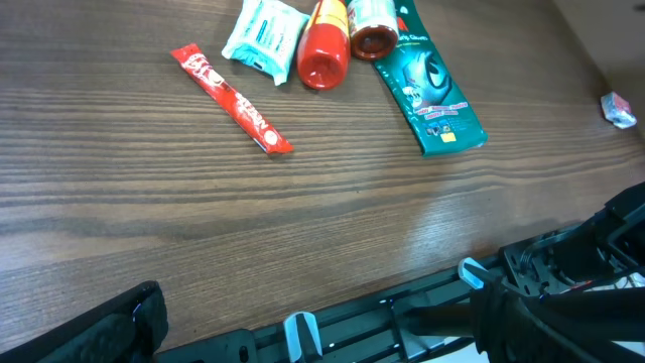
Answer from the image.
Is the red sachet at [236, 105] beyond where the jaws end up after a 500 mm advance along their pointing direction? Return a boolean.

false

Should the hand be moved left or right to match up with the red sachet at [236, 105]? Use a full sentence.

To grasp the red sachet at [236, 105], the jaws have to slide left.

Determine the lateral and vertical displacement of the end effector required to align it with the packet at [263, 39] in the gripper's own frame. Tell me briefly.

Shift 6.5 cm left and 5.5 cm up.

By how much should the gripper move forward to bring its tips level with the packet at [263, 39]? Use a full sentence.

In the pointing direction, the distance still to close between the jaws and the packet at [263, 39] is 31.5 cm.

